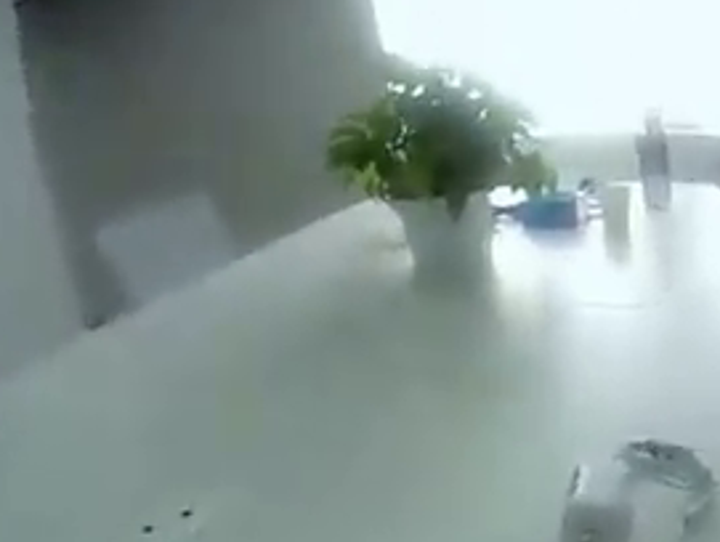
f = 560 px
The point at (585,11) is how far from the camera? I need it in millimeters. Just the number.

1815

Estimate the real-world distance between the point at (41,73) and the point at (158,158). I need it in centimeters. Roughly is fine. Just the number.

112

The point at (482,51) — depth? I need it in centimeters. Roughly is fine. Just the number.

201

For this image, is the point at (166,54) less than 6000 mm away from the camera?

yes

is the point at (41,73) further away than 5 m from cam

no

